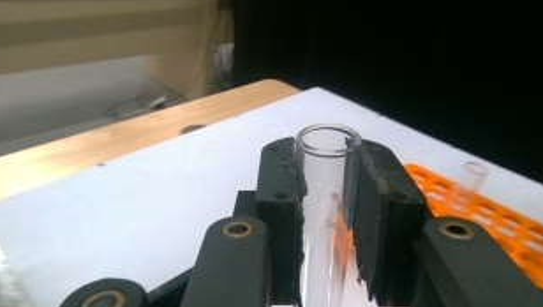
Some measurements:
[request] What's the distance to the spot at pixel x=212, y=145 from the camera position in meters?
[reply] 0.47 metres.
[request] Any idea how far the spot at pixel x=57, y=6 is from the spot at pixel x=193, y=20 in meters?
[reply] 0.59 metres.
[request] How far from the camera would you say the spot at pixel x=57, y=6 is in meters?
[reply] 1.39 metres.
